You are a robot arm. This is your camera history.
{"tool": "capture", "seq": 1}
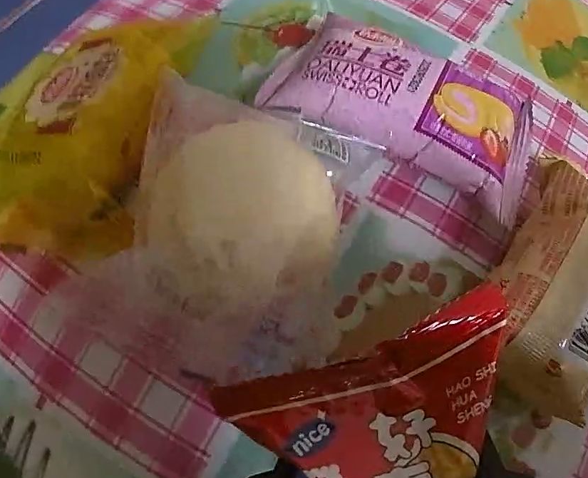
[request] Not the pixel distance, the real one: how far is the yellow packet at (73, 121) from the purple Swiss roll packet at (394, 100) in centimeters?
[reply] About 10.5 cm.
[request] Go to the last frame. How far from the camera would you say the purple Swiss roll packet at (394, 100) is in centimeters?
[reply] About 14.5 cm.
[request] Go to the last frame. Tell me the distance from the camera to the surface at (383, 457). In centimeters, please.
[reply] About 8.4 cm.
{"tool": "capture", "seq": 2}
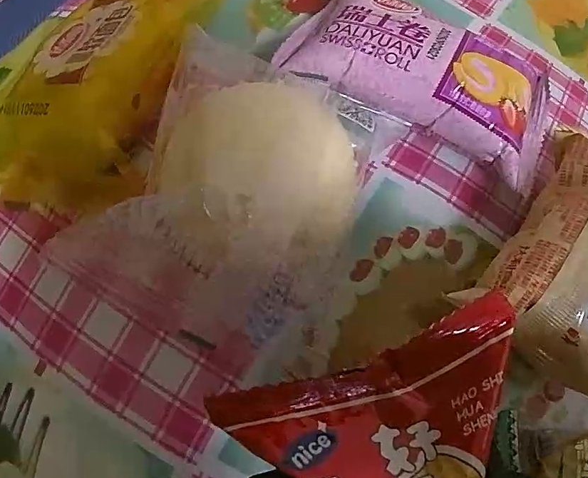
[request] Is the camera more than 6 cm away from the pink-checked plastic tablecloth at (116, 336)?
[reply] Yes.
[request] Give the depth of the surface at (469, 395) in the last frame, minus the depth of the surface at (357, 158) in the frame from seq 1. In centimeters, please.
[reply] -8.9 cm.
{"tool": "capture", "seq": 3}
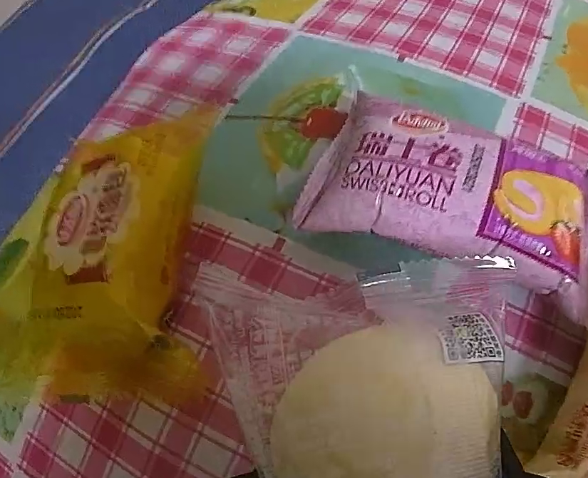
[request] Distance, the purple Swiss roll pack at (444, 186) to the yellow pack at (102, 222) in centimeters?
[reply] About 10.3 cm.
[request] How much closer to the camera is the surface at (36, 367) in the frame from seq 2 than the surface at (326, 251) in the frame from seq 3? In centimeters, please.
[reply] 3.3 cm.
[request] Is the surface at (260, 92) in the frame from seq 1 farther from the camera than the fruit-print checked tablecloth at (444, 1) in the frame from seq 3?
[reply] No.
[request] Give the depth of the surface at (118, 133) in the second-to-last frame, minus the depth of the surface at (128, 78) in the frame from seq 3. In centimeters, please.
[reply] -9.5 cm.
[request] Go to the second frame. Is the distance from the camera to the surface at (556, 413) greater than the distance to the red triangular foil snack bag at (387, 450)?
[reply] Yes.
